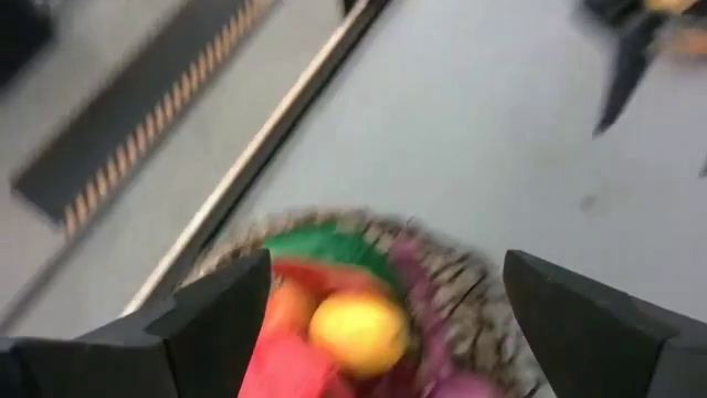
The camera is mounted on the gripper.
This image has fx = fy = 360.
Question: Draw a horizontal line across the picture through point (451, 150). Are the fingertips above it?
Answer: Nope

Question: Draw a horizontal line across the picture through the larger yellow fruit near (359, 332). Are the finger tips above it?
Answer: Yep

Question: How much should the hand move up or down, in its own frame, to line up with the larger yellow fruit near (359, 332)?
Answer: Down: 0.104 meters

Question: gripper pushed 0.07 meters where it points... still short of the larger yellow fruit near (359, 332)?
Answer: Yep

